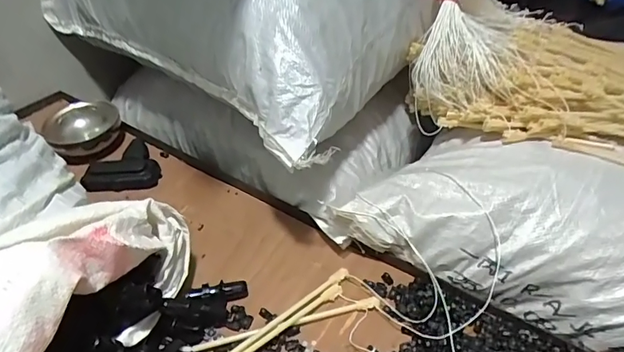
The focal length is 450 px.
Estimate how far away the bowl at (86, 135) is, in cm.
71.8
